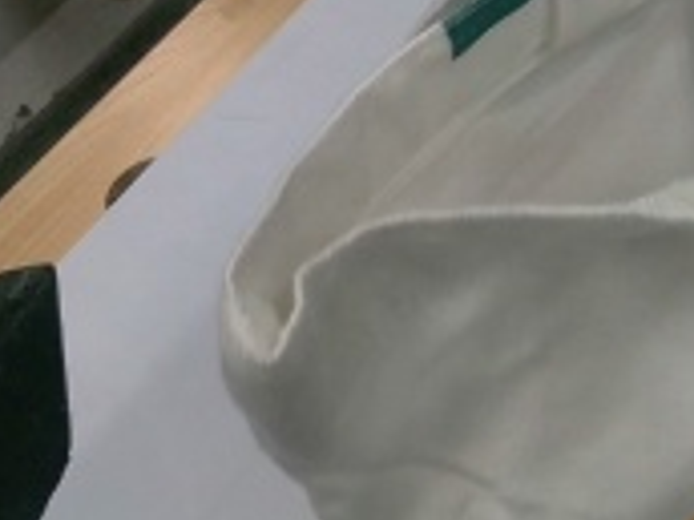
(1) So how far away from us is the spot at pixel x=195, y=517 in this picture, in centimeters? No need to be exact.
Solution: That's 33 cm.
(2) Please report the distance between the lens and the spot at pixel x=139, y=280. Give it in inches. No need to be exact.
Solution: That's 16 in.
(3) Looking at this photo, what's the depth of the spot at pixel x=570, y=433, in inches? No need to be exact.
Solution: It's 7 in away.
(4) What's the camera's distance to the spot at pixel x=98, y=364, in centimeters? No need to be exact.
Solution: Roughly 39 cm.
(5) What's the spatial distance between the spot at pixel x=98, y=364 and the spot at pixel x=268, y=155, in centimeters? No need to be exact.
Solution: About 13 cm apart.
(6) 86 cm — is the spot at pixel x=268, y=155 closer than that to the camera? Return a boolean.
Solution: true
